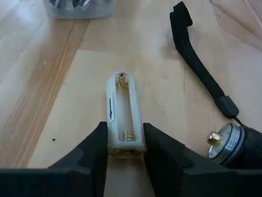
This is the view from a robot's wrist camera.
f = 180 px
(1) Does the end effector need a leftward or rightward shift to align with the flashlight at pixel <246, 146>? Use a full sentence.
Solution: The flashlight at pixel <246, 146> is positioned to the gripper's right.
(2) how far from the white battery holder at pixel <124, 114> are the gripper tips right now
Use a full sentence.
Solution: Distance from the claw tips to the white battery holder at pixel <124, 114> is estimated at 0.5 in.
